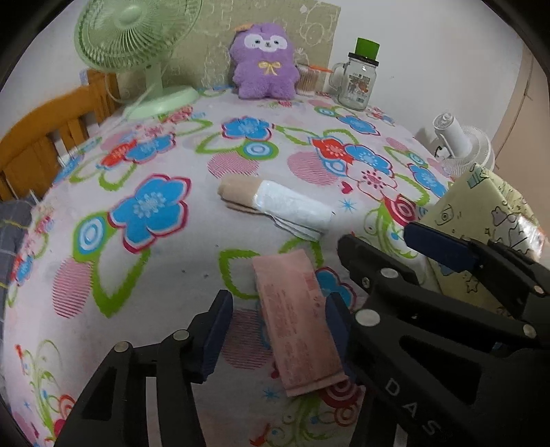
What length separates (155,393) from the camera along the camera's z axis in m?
0.085

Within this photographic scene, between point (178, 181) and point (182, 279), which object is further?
point (178, 181)

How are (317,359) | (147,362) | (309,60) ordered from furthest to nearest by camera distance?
(309,60) > (317,359) > (147,362)

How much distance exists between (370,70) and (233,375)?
55.5 centimetres

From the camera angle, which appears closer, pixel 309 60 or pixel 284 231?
pixel 284 231

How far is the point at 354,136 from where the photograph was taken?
297mm

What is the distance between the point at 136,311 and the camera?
4.43 inches

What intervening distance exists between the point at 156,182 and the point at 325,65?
535 mm

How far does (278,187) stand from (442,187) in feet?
0.941

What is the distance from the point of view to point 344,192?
205 millimetres

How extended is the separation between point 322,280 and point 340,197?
93mm

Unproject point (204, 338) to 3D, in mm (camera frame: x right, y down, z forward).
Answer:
(-28, 38, 72)

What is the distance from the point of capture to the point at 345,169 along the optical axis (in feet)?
0.759

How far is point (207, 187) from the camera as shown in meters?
0.186

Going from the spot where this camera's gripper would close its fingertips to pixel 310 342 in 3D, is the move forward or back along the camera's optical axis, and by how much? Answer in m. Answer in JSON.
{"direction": "back", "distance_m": 0.022}

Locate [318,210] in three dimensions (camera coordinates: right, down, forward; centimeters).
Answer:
(3.1, -2.3, 15.8)

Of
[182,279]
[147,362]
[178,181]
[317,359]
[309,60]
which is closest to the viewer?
[147,362]

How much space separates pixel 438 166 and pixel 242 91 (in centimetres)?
41.7

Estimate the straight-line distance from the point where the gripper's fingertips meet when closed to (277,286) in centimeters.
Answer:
0.7

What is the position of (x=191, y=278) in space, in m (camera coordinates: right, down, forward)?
(-0.058, 0.026, 0.133)

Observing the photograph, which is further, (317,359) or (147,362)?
(317,359)

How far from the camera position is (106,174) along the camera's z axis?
0.617ft

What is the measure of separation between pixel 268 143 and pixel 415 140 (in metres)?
0.362

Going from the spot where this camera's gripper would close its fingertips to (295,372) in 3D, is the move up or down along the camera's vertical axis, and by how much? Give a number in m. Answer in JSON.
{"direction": "down", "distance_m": 0.037}

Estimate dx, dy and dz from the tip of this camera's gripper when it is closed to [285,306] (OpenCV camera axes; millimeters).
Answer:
(5, 4, -10)

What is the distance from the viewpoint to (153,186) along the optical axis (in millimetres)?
180

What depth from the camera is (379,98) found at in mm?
503
